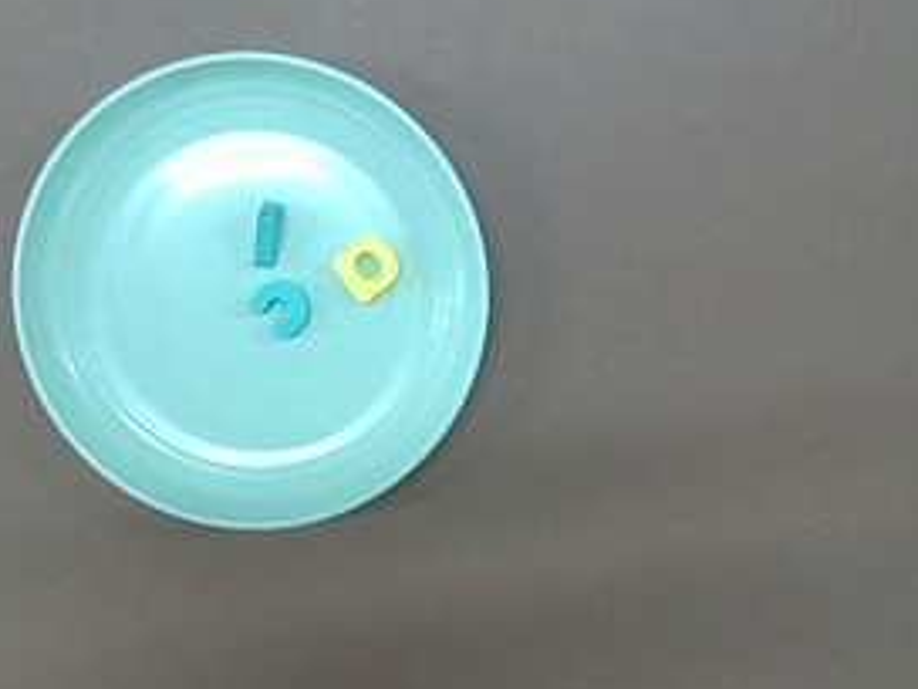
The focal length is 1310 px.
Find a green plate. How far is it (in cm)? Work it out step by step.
Pixel: (251, 396)
Edge pixels: (251, 55), (251, 528)
Span in the image = 528 - 55 = 473 px
Real span ≈ 19.8 cm
Depth = focal length * real span / span in the image = 1310 * 19.8 / 473 = 54.8 cm
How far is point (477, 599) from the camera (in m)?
0.587
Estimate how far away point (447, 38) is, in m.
0.551
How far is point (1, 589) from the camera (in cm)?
58.8
